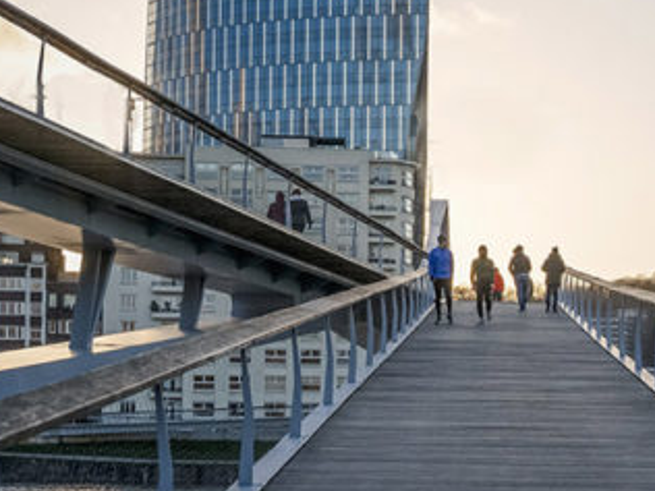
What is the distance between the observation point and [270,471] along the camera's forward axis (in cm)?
956

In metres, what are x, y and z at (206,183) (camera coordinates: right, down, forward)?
(-1.67, -0.87, 23.16)

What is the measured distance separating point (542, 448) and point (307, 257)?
19876 millimetres

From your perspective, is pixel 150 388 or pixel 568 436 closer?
pixel 150 388

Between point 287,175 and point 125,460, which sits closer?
point 287,175

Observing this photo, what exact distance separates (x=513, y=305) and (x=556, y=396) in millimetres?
27953

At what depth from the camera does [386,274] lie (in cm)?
3509

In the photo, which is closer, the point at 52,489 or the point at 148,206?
the point at 148,206

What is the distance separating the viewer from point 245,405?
8.34 m

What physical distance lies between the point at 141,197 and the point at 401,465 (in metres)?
13.9

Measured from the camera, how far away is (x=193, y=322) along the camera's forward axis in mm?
31854

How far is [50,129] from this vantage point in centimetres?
1805

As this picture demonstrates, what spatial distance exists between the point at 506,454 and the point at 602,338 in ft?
40.8

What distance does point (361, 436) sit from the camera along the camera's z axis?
11.8 meters

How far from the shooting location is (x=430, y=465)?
10243 millimetres

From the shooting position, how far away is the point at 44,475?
268 feet

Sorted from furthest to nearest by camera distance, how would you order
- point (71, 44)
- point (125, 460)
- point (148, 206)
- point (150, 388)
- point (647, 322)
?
point (125, 460) → point (647, 322) → point (148, 206) → point (71, 44) → point (150, 388)

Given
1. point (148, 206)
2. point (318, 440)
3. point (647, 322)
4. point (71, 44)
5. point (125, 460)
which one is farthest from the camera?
point (125, 460)

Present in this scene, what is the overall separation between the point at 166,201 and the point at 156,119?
345cm

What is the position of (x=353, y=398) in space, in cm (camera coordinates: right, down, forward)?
(23, 132, 1447)

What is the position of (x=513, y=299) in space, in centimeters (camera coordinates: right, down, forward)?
(635, 184, 5666)

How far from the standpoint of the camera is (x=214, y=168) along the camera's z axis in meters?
23.4

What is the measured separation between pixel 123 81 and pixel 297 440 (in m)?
8.99
